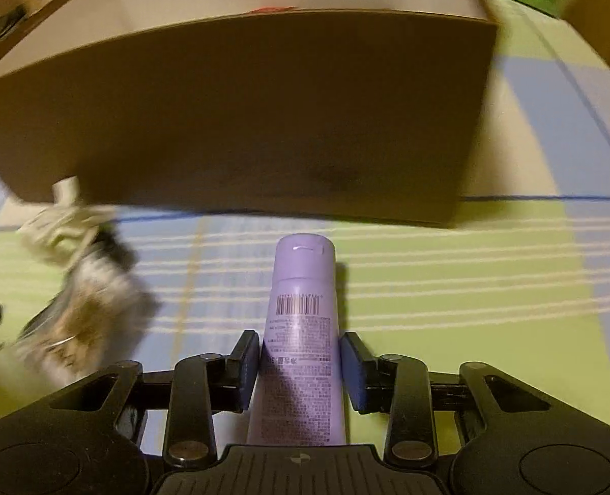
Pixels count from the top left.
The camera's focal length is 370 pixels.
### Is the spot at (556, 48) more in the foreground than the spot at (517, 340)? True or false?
false

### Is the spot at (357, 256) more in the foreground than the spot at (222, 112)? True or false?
false

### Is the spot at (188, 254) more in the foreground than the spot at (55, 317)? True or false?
false

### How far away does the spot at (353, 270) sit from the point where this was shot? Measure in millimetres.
approximately 194 mm

